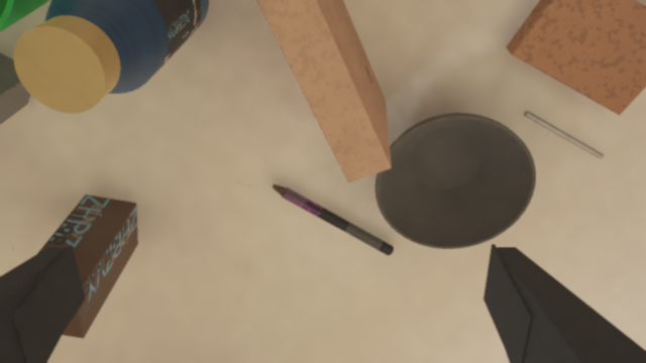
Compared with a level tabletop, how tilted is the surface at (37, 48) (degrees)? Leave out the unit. 0
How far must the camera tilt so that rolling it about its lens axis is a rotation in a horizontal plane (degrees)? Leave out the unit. 32
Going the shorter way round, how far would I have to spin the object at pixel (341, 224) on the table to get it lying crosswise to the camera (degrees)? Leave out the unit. 32
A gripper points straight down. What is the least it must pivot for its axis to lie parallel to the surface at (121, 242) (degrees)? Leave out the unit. 0
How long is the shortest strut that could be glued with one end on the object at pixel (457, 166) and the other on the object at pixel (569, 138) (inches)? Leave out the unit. 0.7
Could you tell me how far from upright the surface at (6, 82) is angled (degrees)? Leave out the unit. 0
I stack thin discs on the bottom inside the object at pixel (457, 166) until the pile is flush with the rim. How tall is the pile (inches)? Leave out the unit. 1.2
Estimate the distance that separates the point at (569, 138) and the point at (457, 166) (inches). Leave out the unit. 2.4
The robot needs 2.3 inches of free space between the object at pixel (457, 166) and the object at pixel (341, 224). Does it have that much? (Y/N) N
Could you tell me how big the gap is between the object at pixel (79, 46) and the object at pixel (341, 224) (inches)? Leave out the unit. 3.8
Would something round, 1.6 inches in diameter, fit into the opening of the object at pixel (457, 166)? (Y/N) Y
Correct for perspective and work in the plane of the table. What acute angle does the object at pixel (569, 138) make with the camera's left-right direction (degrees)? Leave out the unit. 28
